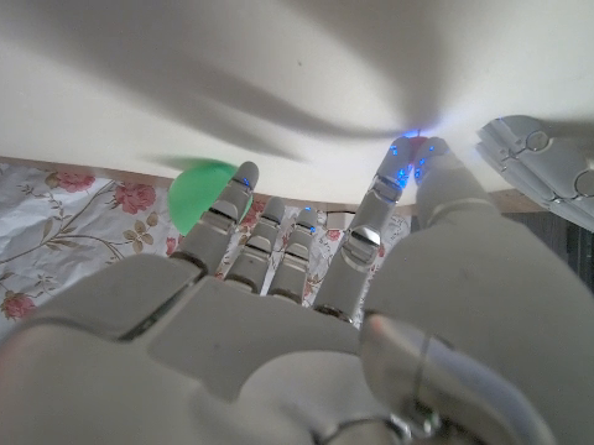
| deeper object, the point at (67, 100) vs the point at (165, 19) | the point at (67, 100) |
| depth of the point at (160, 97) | 0.146 m |
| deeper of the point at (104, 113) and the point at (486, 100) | the point at (104, 113) |
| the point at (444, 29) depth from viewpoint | 0.090 m |
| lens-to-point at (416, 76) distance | 0.115 m |
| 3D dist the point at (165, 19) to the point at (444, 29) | 0.091 m |
